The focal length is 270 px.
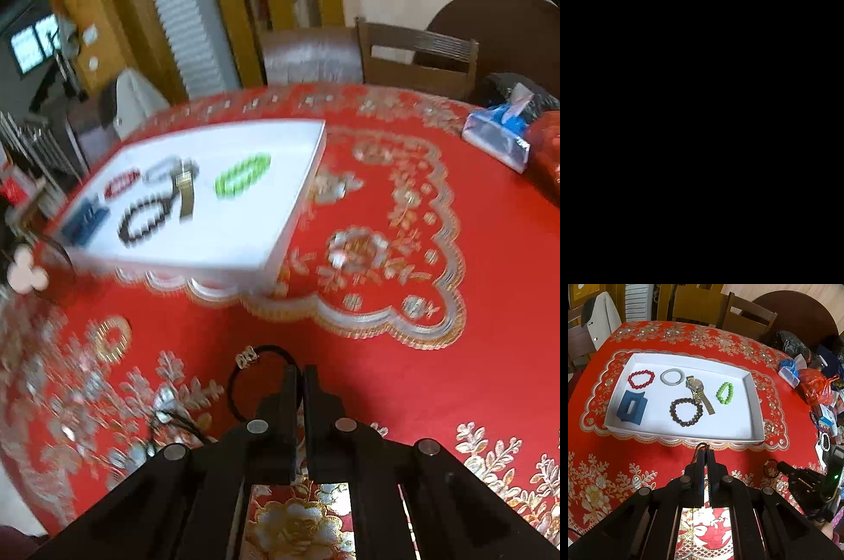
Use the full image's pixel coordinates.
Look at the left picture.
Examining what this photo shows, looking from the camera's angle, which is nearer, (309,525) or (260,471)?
(260,471)

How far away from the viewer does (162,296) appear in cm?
20.6

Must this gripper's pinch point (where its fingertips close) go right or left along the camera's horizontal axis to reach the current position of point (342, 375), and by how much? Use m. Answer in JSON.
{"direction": "right", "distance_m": 0.030}

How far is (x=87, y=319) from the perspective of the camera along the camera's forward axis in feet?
0.697

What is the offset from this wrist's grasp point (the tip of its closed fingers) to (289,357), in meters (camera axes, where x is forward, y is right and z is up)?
(0.036, -0.001, 0.000)

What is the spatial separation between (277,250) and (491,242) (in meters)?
0.189

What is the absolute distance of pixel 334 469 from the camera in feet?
0.202

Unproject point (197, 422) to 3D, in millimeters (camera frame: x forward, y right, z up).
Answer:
(146, -54, -89)

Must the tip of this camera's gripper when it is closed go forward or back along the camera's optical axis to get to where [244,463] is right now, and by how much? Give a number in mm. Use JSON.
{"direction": "back", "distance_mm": 66}

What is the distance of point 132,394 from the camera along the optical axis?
6.43 inches

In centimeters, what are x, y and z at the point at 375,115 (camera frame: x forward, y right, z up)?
(33.1, 14.0, 25.7)

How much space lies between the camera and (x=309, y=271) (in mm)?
193

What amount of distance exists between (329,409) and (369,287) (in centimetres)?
11.1

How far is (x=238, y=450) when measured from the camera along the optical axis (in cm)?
6.4

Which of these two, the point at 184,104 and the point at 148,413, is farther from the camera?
the point at 184,104

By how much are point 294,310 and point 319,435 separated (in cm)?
11.0

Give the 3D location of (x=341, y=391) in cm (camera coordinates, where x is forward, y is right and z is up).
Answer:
(14.3, 3.6, -6.5)

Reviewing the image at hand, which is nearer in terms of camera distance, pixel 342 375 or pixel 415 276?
pixel 342 375

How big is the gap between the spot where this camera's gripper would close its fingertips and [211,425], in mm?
69

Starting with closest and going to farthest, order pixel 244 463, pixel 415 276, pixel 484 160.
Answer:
pixel 244 463 < pixel 415 276 < pixel 484 160

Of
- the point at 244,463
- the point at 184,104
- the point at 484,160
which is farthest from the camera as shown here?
the point at 184,104

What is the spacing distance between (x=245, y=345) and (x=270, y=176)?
7.06 inches

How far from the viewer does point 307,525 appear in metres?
0.101

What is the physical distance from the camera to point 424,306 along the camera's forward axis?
6.36 inches

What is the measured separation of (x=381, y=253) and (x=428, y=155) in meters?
0.177

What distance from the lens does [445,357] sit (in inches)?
5.53

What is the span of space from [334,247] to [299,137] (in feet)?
0.542
